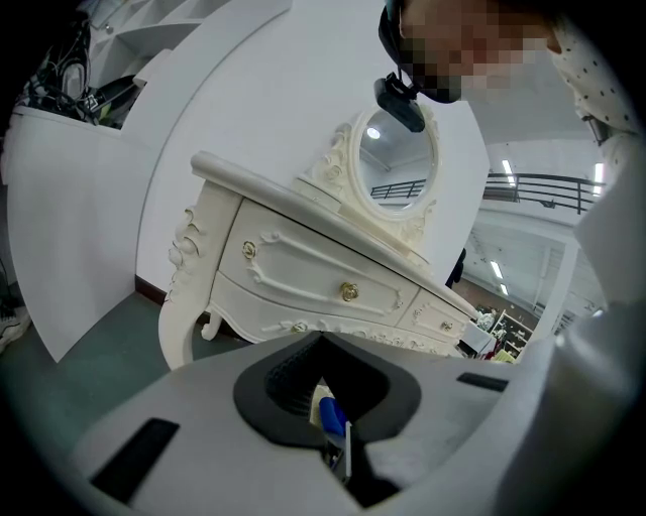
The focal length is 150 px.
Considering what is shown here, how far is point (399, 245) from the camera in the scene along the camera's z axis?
0.602 metres

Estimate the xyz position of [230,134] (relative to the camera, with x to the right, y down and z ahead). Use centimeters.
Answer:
(-36.6, -50.0, 45.9)

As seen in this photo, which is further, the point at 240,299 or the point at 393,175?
the point at 393,175

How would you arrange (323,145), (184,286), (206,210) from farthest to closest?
(323,145), (184,286), (206,210)

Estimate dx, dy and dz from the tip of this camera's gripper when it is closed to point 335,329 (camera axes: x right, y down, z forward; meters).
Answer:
(0.018, 0.083, 0.172)

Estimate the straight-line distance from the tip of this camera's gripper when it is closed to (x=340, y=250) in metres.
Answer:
0.131

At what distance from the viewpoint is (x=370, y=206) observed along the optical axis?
62.2 cm

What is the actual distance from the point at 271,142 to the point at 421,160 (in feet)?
2.502

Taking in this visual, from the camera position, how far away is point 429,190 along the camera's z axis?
672 mm

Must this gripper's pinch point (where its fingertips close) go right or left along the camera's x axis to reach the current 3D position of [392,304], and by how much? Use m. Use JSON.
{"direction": "right", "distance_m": 0.147}

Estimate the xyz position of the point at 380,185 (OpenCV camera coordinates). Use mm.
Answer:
(275, -349, 664)

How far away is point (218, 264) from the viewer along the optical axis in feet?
0.691

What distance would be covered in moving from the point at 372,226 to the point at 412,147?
56.2 centimetres

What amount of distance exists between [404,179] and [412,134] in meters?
0.268

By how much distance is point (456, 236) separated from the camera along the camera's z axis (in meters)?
0.871

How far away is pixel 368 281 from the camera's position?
0.265m

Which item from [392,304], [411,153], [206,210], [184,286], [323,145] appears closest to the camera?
[206,210]

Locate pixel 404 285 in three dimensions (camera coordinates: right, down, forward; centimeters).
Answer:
(17.7, 5.8, 30.5)

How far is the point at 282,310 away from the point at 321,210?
0.161 m

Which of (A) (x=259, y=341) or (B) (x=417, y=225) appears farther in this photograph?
(B) (x=417, y=225)

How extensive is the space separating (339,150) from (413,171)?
0.443 meters

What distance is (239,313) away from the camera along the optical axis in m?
0.222

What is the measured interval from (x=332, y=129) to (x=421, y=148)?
0.511 metres

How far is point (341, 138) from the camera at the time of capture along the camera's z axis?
519 mm

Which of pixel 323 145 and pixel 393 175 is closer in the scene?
pixel 323 145

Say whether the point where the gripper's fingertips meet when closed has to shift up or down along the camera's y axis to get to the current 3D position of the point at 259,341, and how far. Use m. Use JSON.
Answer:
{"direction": "down", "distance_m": 0.090}

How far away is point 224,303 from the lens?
0.222 meters
